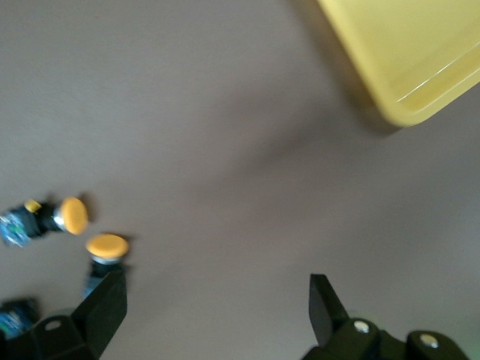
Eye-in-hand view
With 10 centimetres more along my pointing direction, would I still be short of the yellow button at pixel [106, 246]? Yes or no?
yes

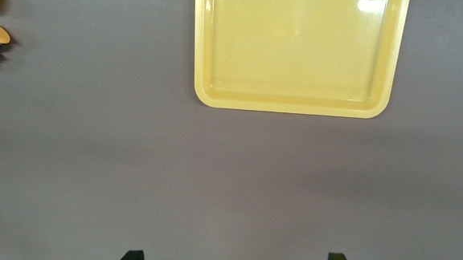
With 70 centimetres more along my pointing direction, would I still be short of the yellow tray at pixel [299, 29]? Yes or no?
no

